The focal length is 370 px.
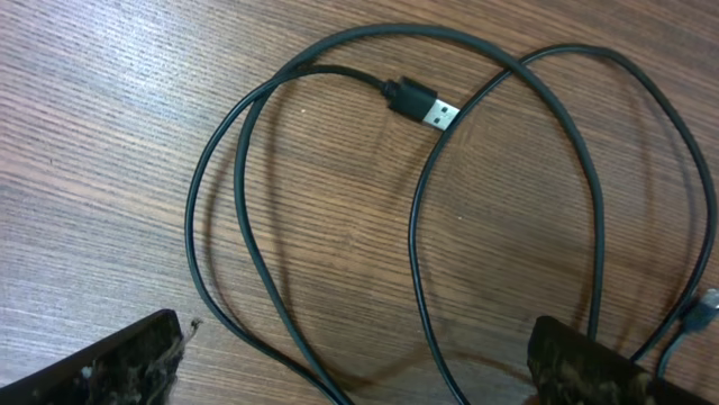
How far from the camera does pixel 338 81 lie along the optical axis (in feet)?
0.525

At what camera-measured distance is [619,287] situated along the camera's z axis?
0.190 meters

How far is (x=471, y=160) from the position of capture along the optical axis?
171 mm

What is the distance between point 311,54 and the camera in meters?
0.154

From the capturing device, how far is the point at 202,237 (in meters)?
0.166

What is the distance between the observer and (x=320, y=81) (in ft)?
0.523

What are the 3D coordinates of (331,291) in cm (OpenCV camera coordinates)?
(-1.4, 4.2, 17.6)

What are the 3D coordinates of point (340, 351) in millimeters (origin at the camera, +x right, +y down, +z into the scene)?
(-10, 74, 181)

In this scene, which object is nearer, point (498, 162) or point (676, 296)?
point (498, 162)

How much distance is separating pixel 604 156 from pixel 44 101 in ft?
0.832

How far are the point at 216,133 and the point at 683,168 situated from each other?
8.87 inches

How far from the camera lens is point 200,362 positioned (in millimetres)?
176

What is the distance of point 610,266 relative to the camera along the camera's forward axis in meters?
0.187

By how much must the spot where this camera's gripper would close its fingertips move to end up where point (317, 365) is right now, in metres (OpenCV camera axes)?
(-0.020, 0.045, 0.083)

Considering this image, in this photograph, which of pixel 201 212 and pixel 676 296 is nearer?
pixel 201 212

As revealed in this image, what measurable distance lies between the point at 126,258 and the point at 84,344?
4.7 cm

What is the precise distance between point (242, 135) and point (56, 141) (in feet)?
0.261

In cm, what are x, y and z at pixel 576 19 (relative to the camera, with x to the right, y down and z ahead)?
(9.9, -8.4, 16.5)

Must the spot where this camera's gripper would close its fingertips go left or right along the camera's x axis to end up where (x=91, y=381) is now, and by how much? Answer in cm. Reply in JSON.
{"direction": "left", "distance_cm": 4.7}

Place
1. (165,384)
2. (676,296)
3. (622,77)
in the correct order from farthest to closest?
(676,296)
(622,77)
(165,384)

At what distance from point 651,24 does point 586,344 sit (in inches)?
6.73

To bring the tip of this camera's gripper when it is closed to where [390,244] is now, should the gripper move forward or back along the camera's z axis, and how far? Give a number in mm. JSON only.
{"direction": "forward", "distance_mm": 79}

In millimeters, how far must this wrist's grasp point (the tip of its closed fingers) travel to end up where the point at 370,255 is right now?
80

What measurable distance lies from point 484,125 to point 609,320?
0.413ft

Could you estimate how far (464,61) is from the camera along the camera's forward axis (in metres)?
0.163

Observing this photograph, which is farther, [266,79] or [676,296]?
[676,296]

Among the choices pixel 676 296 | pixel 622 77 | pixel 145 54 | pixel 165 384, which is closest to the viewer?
pixel 165 384
